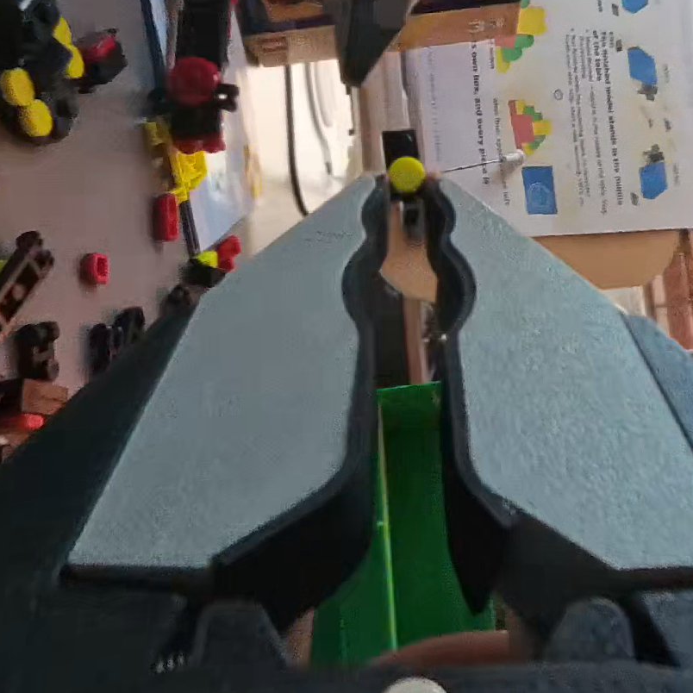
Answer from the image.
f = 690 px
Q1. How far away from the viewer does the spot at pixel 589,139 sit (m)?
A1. About 0.434 meters.

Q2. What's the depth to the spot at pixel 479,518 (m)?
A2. That's 0.073 meters.

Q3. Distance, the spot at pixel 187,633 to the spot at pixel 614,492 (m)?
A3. Somewhere around 0.043 meters.

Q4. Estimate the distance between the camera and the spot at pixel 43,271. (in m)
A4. Its depth is about 0.155 meters.

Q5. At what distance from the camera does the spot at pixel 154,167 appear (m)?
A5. That's 0.230 meters.

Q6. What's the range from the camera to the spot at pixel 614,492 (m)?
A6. Its depth is about 0.072 meters.

